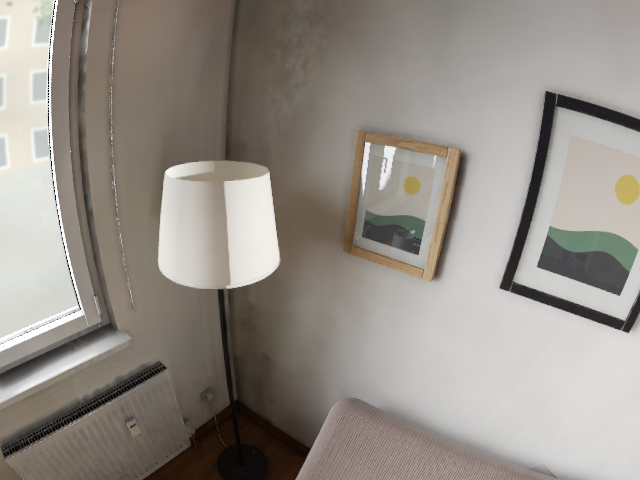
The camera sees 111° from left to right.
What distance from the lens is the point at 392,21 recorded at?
767mm

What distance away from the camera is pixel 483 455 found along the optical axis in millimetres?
843

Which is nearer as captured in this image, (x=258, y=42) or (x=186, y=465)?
(x=258, y=42)

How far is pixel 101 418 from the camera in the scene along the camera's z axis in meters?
0.95

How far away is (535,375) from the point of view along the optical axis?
79.7 centimetres

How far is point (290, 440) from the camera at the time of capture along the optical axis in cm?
162.4

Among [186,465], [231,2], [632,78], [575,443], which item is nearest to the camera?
[632,78]

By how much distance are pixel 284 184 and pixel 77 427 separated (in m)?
1.21

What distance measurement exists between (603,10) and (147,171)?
56.04 inches

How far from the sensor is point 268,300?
137.5 centimetres

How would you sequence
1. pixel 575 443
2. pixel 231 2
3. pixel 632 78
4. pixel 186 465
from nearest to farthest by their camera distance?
pixel 632 78, pixel 575 443, pixel 231 2, pixel 186 465

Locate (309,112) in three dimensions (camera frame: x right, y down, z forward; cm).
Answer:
(-3.4, -40.8, 100.8)

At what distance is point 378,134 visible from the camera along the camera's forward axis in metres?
0.88

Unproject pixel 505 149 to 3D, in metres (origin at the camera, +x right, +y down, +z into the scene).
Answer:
(0.460, -0.224, 0.713)

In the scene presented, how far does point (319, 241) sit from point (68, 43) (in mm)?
1065

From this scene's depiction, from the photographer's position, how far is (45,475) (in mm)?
717

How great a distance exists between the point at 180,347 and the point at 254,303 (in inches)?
15.98

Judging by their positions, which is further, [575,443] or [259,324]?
[259,324]

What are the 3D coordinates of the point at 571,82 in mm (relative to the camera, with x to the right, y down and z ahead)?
(594, -372, 563)

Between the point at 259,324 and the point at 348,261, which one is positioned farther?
the point at 259,324

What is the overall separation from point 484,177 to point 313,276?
0.68 m

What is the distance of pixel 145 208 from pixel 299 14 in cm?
84.4

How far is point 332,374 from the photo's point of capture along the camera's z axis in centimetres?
128.3
